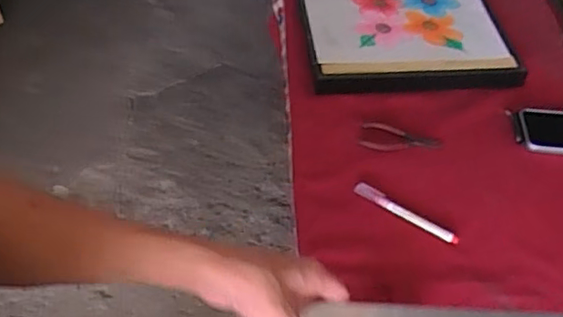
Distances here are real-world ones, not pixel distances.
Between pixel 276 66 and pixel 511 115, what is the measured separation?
123.0 cm

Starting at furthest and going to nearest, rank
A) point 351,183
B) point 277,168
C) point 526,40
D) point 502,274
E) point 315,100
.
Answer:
1. point 277,168
2. point 526,40
3. point 315,100
4. point 351,183
5. point 502,274

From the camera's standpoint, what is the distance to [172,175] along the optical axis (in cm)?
177.4

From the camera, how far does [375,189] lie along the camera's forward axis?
0.743 m

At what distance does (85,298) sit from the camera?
147.2 cm

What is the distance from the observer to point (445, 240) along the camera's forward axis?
711 mm

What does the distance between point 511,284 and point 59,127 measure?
176.6 cm

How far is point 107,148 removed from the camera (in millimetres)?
1901

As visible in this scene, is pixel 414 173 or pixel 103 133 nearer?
pixel 414 173

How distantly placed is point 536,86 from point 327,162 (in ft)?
1.210

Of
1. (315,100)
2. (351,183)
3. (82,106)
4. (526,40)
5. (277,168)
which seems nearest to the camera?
(351,183)

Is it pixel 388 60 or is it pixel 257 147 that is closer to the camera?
pixel 388 60

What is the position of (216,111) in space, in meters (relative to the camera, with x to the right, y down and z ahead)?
(-0.228, -0.165, 1.937)

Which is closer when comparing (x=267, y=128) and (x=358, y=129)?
(x=358, y=129)

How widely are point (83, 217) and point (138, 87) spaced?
5.474ft

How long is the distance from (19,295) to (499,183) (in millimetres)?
1241

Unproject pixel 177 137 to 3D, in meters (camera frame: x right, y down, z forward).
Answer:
(-0.351, -0.073, 1.869)

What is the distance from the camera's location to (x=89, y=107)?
77.62 inches

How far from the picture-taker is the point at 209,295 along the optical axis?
0.422 metres

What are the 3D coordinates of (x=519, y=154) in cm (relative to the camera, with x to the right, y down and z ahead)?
(33.5, -0.7, 80.5)

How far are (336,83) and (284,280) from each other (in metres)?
0.486

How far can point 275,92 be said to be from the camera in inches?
76.67

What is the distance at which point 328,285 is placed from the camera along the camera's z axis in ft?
1.491
